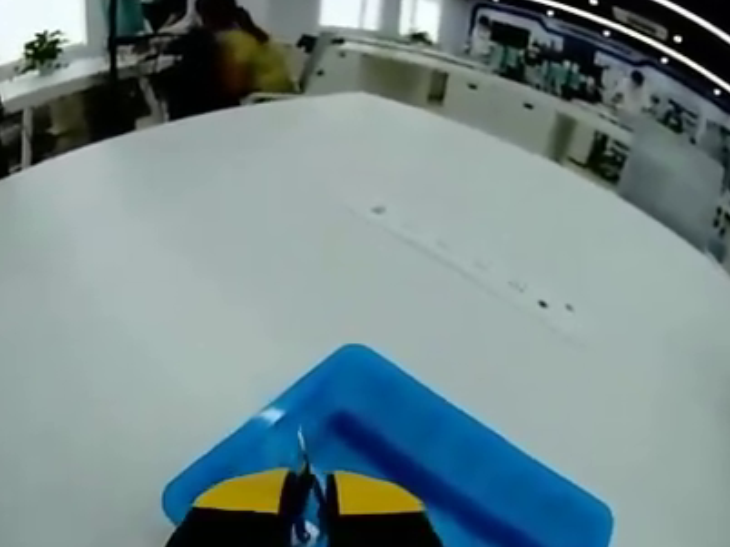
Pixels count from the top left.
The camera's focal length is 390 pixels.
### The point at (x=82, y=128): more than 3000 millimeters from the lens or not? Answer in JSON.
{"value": false}

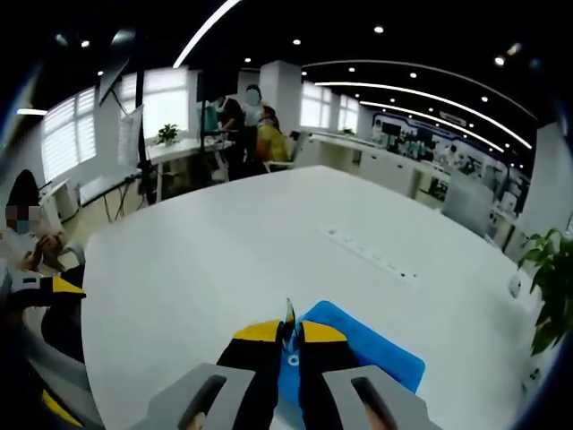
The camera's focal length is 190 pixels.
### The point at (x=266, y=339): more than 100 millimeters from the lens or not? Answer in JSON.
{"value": false}

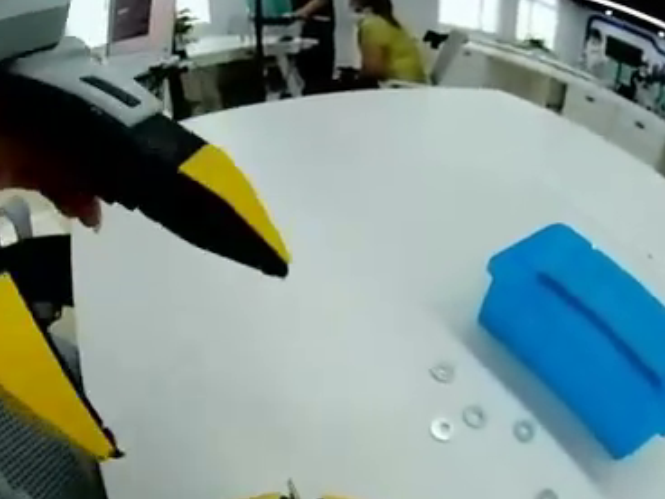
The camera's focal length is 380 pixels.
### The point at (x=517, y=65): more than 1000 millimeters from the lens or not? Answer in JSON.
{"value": true}

